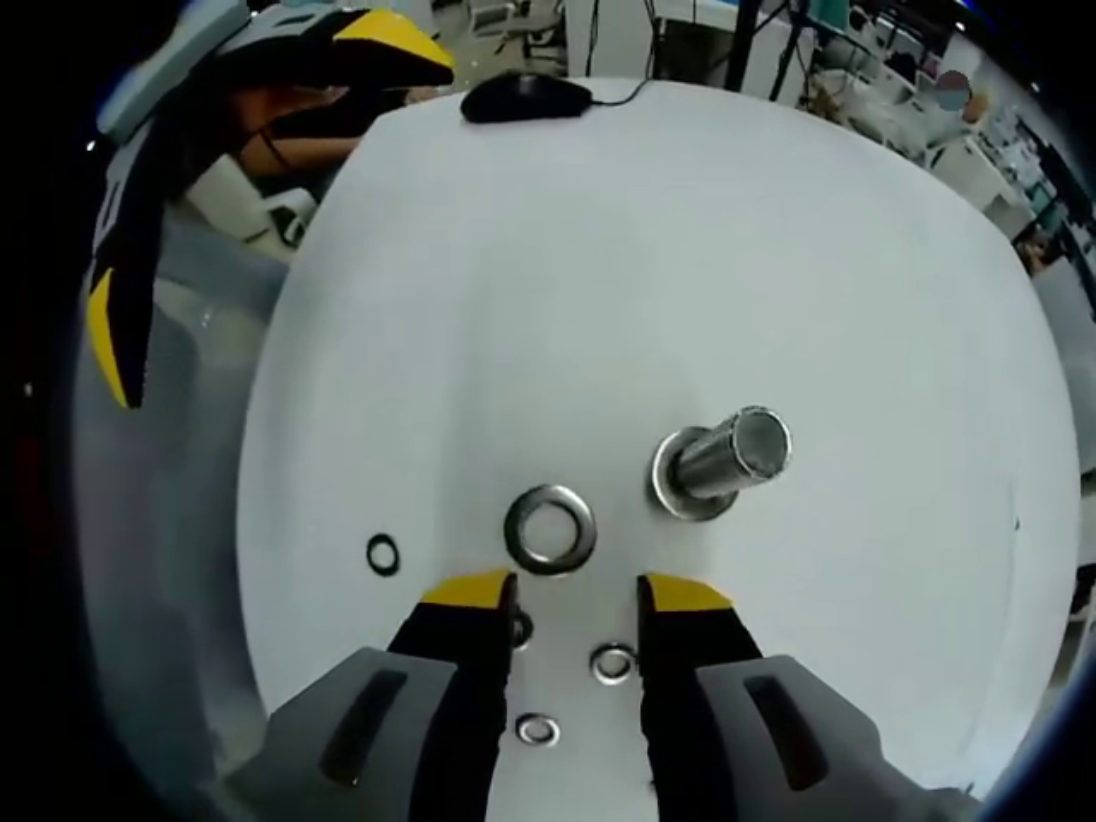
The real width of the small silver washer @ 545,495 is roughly 3.5 centimetres.
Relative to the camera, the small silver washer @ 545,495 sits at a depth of 14.0 centimetres.
